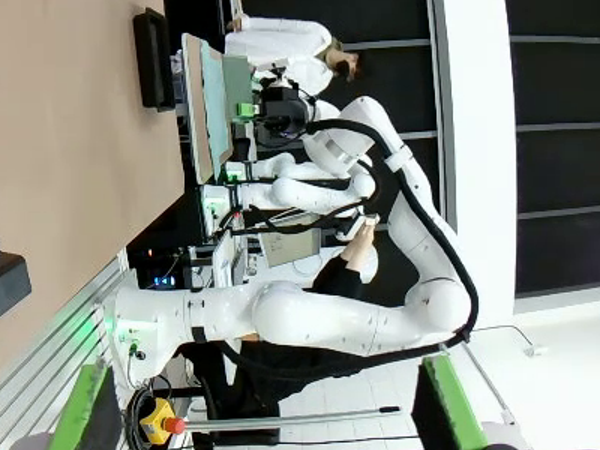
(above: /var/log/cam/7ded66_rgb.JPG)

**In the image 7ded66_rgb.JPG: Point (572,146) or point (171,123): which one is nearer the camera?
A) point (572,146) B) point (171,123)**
B

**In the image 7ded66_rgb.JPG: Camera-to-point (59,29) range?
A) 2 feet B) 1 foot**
A

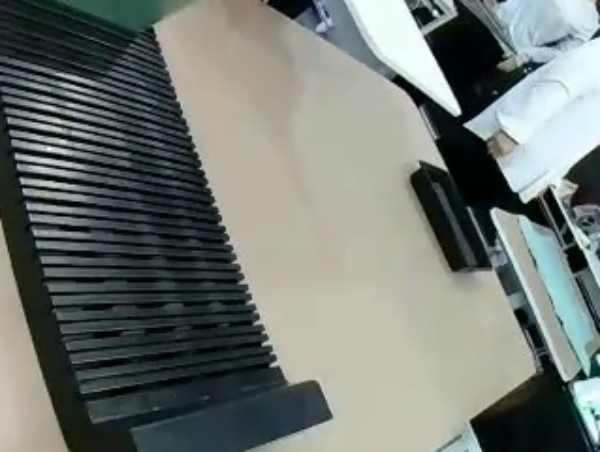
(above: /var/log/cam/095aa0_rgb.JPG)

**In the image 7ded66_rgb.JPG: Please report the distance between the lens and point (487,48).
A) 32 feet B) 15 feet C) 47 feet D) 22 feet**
B

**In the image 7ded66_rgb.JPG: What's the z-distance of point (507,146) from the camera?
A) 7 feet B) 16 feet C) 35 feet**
B

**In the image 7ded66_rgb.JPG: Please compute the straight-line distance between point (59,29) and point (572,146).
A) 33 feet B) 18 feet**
B

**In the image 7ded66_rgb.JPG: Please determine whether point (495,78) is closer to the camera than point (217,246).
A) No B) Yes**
A

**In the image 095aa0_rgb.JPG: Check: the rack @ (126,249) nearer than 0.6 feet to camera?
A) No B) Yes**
A

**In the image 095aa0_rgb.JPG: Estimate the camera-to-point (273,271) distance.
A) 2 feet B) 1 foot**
A

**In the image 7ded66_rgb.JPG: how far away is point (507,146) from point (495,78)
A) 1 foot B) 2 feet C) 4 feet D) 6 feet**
B

